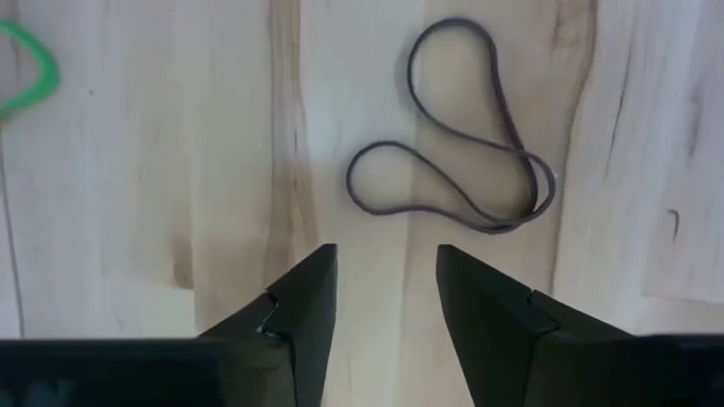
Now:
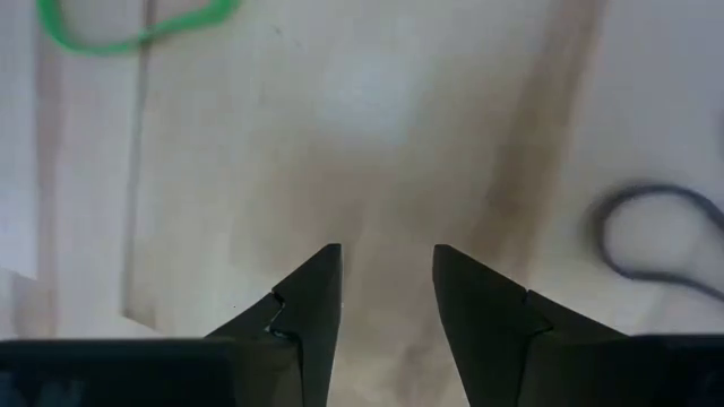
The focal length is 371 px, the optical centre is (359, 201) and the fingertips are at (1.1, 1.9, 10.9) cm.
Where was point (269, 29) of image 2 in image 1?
[85, 92]
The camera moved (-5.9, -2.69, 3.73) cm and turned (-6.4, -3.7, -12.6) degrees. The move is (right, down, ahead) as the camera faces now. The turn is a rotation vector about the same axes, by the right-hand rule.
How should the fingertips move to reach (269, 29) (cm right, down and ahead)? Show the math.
Match in image 1: (85, 92)
Lens distortion: small
Without the rotation = (85, 92) rotated by (6.4, 3.7, 12.6) degrees = (143, -5)
Shift in x = 143 - 269 = -126 px
Pixels from centre = 143 - 359 = -216 px
Depth = (focal length * move right - pixels from centre * move ahead) / shift = (371 * (-5.9) - (-216) * 3.73) / (-126) = (-2188.9 - (-805.68)) / (-126) = -1383.22 / (-126) = 11.0 cm
Right of the camera = (x - centre x) * depth / focal length = (269 - 359) * 11.0 / 371 = -2.7 cm
Down from the camera = (y - centre y) * depth / focal length = (29 - 201) * 11.0 / 371 = -5.1 cm
Offset = (right, down, depth) - fingertips = (-2.7, -5.1, 11.0) - (1.1, 1.9, 10.9) = (-3.8, -7.0, 0.1) cm
Between the fingers? no
